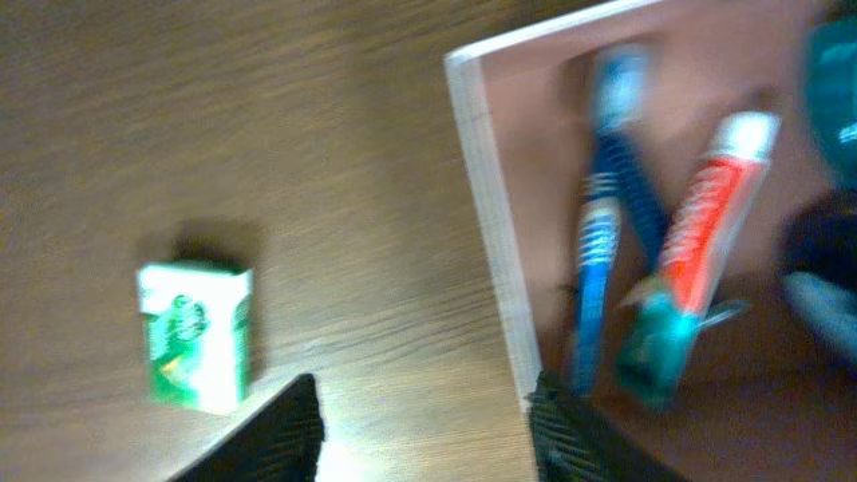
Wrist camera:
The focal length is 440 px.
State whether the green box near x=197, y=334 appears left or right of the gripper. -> left
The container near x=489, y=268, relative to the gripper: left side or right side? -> right
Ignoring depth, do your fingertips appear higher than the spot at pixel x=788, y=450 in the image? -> yes
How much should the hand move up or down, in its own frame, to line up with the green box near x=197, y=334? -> down 82 mm
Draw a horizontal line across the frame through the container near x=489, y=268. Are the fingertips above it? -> no
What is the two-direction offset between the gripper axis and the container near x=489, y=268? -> right 35 mm / down 50 mm
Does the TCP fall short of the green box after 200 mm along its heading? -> no
